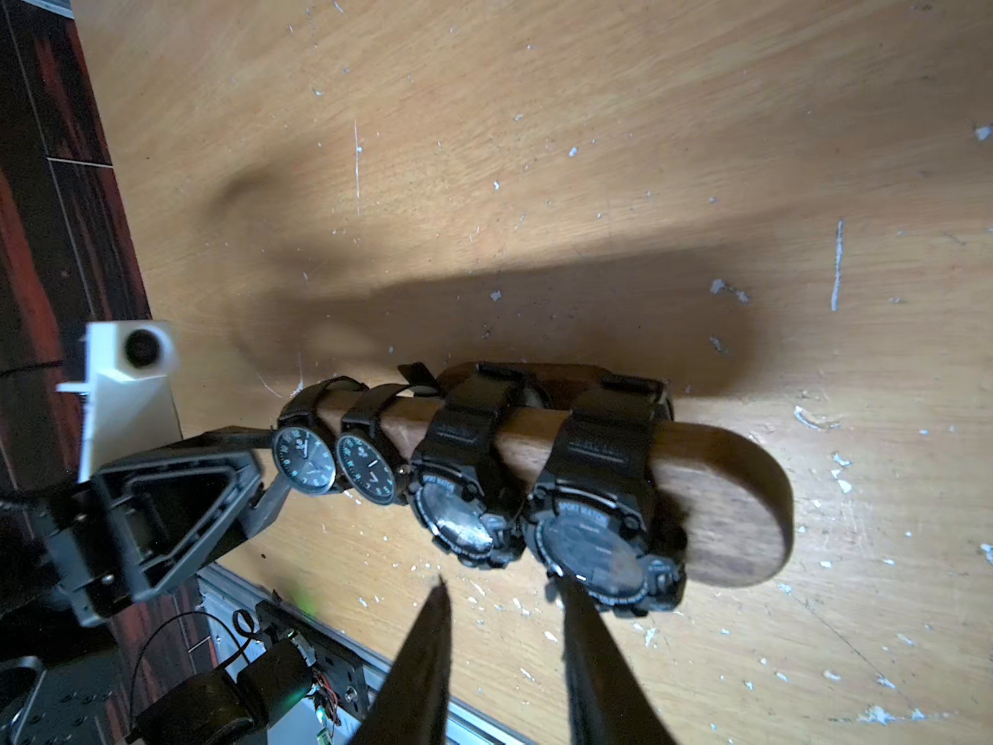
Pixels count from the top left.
the inner sport watch at x=460, y=523 from gripper fingertips - 68 millimetres.
the outer sport watch at x=596, y=555 camera range - 130 millimetres.
the outer sport watch at x=596, y=555 lateral displacement - 31 millimetres right.
